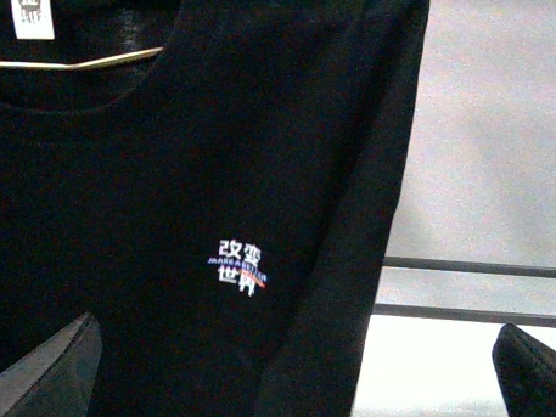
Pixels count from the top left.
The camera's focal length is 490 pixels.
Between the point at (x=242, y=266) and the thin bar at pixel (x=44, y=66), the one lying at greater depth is the point at (x=242, y=266).
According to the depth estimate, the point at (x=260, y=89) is 24.5 cm from the camera.
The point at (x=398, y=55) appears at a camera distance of 25.2 cm.
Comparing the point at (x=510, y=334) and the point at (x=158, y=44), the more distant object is the point at (x=158, y=44).
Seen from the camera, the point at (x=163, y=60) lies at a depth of 22.2 cm.
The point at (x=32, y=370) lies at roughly 7.6 cm from the camera.
